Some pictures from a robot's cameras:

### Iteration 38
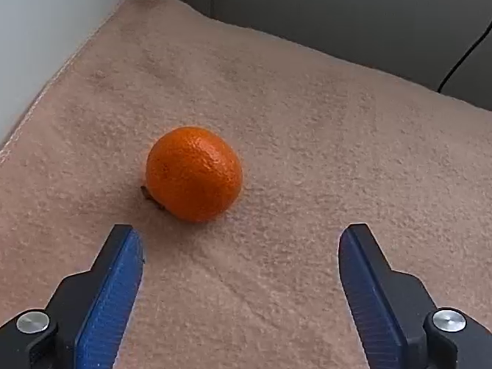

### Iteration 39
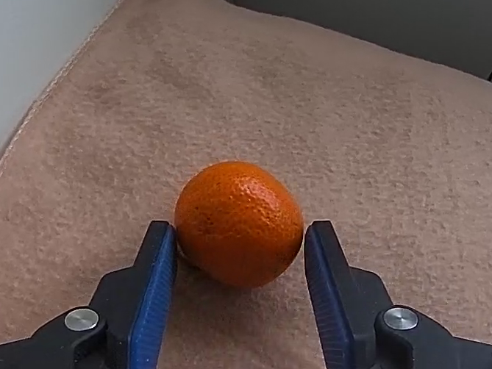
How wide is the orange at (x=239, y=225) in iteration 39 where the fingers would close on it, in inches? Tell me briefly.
About 1.4 inches across.
